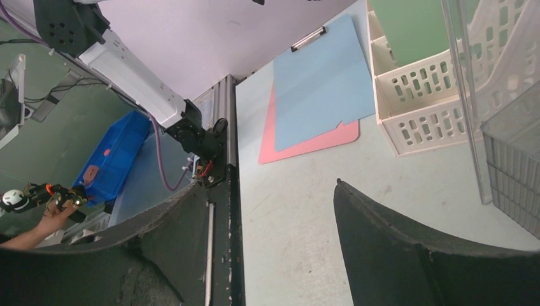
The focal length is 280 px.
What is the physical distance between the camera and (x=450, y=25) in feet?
0.48

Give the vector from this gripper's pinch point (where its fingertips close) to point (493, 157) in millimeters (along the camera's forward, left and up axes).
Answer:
(74, -184, 14)

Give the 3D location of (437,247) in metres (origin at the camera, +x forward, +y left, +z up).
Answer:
(0.060, -0.036, -0.021)

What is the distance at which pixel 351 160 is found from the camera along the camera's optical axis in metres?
0.45

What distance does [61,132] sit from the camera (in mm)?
1749

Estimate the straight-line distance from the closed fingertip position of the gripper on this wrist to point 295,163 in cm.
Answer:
37.1

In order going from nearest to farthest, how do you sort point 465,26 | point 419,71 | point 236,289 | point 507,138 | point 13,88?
point 465,26 → point 507,138 → point 419,71 → point 236,289 → point 13,88

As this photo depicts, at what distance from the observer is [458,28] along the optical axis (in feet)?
0.48

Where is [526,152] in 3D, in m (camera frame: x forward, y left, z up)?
(0.183, -0.171, 0.000)

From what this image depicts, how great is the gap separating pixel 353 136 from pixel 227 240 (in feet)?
0.99

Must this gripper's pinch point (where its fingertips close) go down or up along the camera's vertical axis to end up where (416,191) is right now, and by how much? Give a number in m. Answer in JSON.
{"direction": "down", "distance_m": 0.034}

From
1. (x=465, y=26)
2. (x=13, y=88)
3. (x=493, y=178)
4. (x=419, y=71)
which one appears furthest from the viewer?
(x=13, y=88)

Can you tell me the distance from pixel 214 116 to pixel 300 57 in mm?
293

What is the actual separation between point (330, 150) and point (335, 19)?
0.39 metres

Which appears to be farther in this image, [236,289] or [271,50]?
[271,50]

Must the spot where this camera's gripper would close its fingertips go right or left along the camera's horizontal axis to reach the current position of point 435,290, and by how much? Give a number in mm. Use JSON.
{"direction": "right", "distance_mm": 37}

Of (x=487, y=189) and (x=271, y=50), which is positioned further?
(x=271, y=50)

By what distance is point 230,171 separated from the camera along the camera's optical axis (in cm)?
62.0

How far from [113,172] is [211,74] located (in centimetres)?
43.7

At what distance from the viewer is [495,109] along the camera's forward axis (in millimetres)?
199

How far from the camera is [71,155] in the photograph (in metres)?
1.75

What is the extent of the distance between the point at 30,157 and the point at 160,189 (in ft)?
4.38

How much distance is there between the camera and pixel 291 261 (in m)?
0.42

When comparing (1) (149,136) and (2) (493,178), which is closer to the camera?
(2) (493,178)

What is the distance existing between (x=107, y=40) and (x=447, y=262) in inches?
22.00

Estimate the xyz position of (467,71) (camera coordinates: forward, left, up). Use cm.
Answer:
(16.9, -12.1, 5.0)

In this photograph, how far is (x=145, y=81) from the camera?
51.7cm
